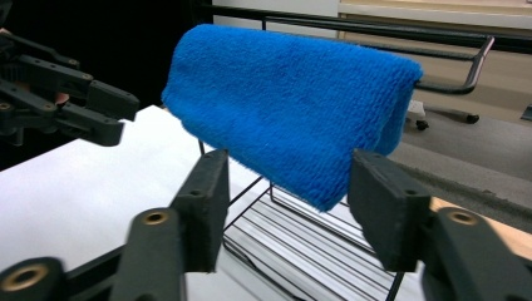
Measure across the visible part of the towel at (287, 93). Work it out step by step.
Actual span: about 8.2 cm
Endpoints: (261, 173), (306, 37)
Span in pixels = sqrt((306 - 261)^2 + (173 - 37)^2) = 143 px
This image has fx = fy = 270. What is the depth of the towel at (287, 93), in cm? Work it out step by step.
Distance = focal length * actual span / span in pixels = 270 * 8.2 / 143 = 15.5 cm
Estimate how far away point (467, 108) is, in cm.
117.1
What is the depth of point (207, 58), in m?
0.181
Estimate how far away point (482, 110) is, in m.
1.140
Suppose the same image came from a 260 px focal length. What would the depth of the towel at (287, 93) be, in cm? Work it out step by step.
Distance = focal length * actual span / span in pixels = 260 * 8.2 / 143 = 14.9 cm
